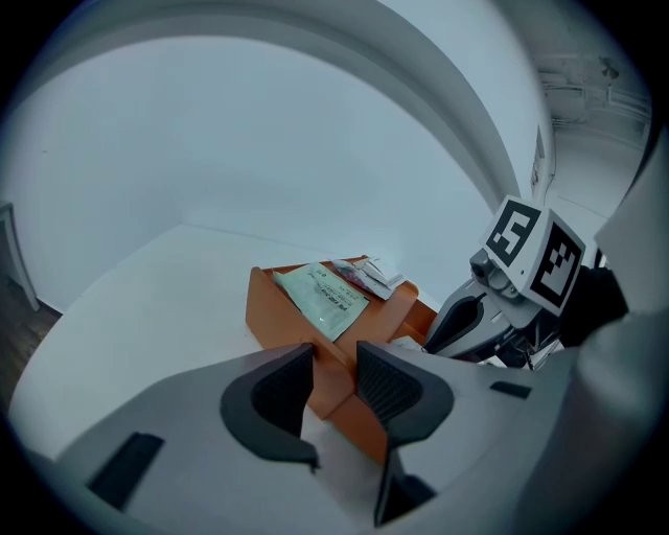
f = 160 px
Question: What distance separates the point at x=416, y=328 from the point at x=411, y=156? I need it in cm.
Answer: I get 57.3 cm.

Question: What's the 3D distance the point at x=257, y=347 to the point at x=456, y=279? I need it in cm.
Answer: ~127.1 cm

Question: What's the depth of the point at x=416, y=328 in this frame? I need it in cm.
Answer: That's 27.8 cm.

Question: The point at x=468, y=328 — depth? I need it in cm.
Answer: Depth: 12.6 cm.

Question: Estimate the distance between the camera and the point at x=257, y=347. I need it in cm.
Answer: 16.9 cm or so.

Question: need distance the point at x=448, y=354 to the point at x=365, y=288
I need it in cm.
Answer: Close to 12.4 cm.

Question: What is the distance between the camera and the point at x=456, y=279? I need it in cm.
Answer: The camera is 98.4 cm from the point at x=456, y=279.

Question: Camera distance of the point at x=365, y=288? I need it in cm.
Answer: Roughly 20.5 cm from the viewpoint.

